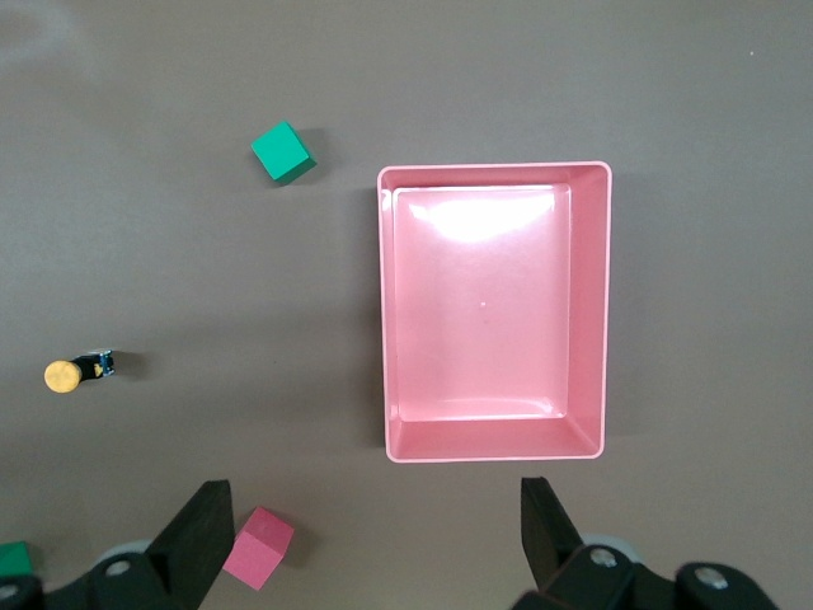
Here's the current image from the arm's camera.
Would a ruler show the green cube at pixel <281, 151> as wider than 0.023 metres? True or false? true
